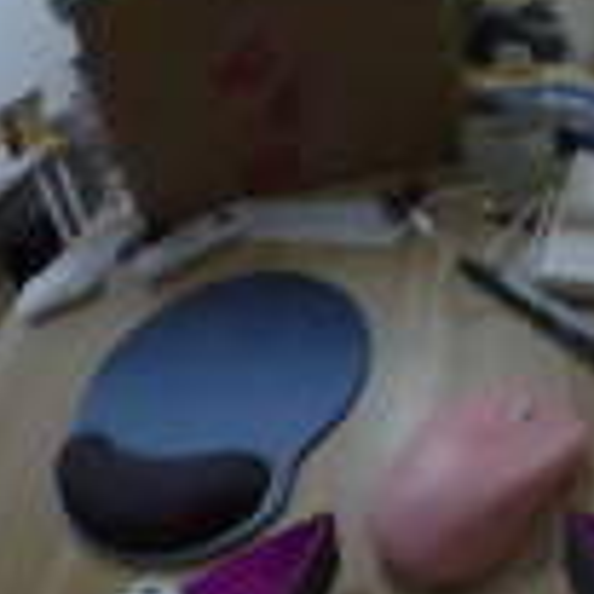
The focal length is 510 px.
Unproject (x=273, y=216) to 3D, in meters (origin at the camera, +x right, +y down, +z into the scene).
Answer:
(-0.027, -0.084, 0.530)

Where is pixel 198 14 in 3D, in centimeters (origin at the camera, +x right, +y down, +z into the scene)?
(-12.3, -29.2, 46.4)

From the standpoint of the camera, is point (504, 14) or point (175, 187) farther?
point (504, 14)

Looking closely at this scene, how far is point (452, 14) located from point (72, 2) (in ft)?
1.449

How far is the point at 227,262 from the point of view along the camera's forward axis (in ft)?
1.564

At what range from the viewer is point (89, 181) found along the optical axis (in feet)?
9.569

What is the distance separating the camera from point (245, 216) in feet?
1.678

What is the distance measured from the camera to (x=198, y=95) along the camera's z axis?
0.518 metres

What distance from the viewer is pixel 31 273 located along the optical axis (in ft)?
7.459

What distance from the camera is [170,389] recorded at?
1.100 ft

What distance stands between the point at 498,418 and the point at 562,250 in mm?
160

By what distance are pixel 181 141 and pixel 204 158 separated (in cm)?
3.5

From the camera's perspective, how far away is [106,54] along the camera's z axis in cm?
50.1

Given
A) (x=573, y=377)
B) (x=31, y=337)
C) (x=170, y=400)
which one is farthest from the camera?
(x=31, y=337)

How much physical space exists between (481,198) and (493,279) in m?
0.151

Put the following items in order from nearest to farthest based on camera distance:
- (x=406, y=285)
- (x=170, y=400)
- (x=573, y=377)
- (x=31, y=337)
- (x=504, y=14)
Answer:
(x=573, y=377) < (x=170, y=400) < (x=406, y=285) < (x=31, y=337) < (x=504, y=14)

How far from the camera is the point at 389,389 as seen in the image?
27.6 centimetres

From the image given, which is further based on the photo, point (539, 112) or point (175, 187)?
point (175, 187)

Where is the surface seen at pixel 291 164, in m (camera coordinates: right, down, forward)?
(-0.011, -0.147, 0.552)

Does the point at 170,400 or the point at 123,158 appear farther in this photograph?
the point at 123,158

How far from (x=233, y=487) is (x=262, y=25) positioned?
43.1 cm

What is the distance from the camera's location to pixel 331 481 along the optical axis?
0.237 meters

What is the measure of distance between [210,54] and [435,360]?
40.2 centimetres
